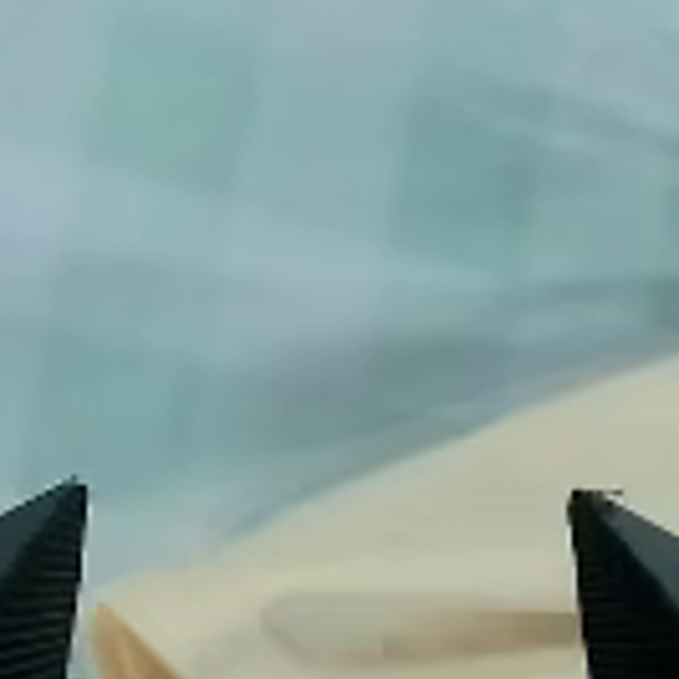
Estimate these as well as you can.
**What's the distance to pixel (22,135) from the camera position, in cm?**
about 28.3 centimetres

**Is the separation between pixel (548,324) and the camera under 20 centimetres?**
nope

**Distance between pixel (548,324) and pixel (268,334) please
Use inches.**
about 3.0 inches

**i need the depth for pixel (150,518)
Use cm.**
about 28.7 centimetres

